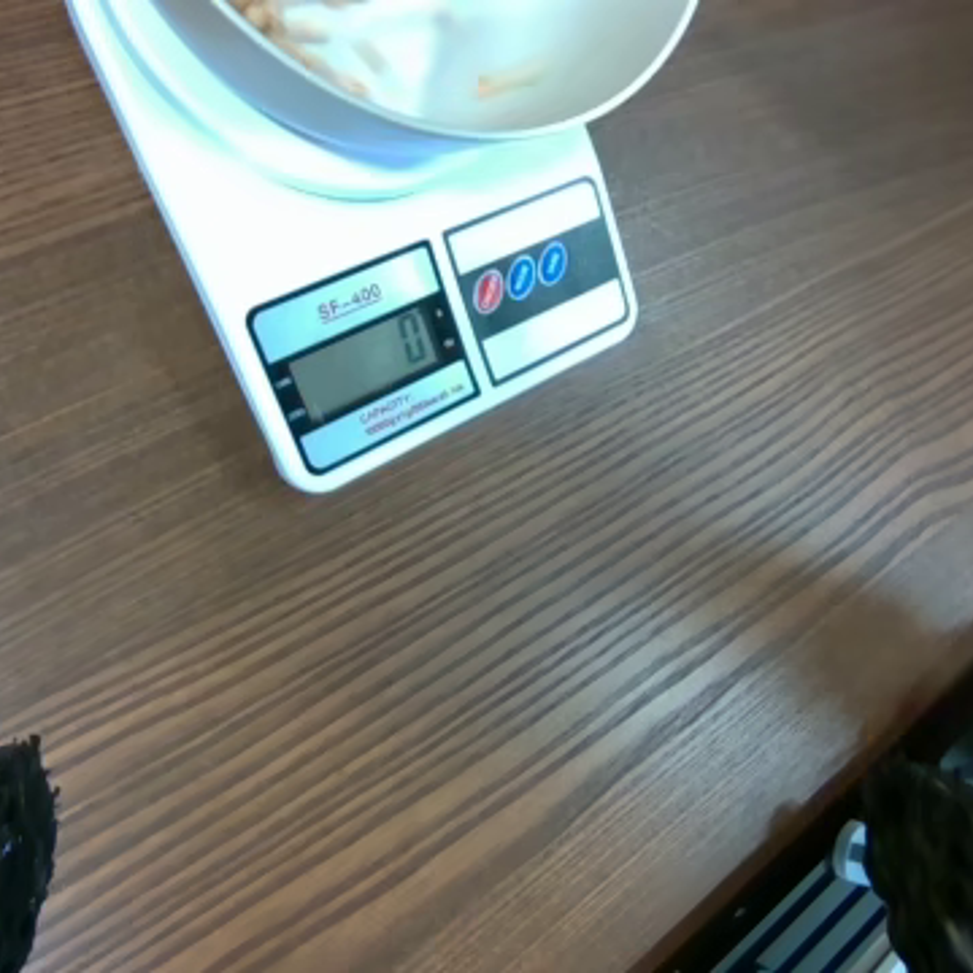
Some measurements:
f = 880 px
Measured along the approach axis, the fingertips are short of the scale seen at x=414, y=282 by 21.4 centimetres.
Seen from the wrist camera, the scale sits off the gripper axis vertically, at 0.7 centimetres up.
Compared with the jaws, the scale is off to the left.
